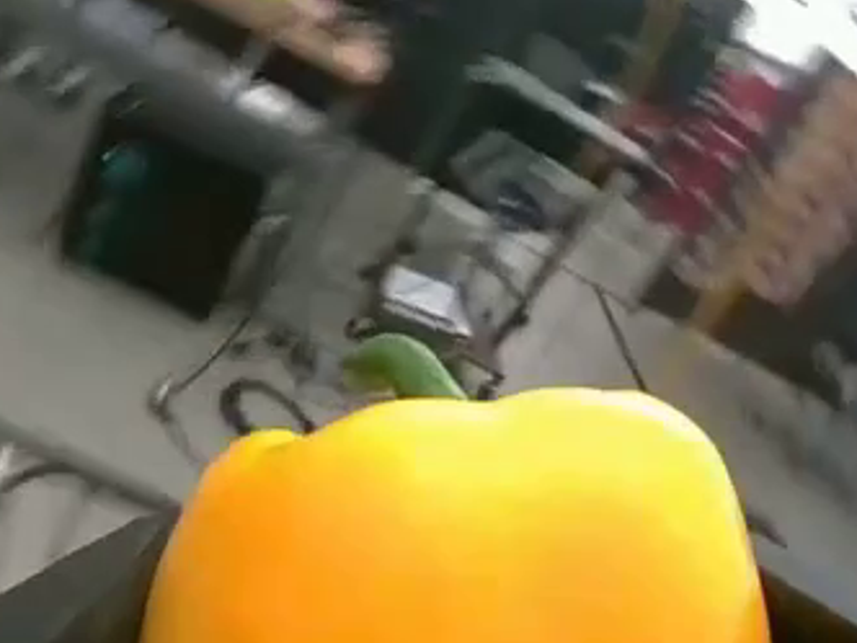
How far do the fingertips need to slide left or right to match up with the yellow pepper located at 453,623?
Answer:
left by 4mm
